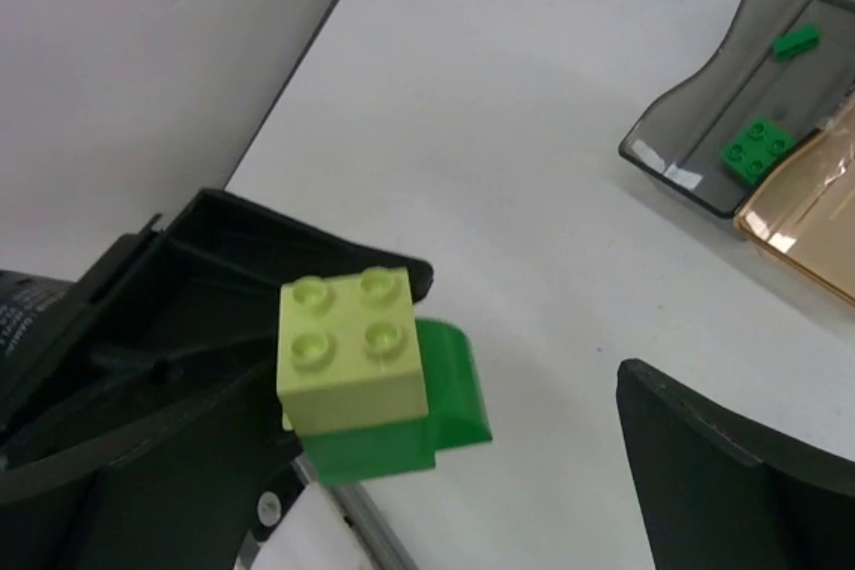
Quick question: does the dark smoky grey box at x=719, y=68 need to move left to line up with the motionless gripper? yes
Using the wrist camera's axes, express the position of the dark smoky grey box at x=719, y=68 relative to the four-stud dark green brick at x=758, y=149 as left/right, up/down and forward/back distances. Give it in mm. 18 mm to the left, 52 mm up, 11 mm forward
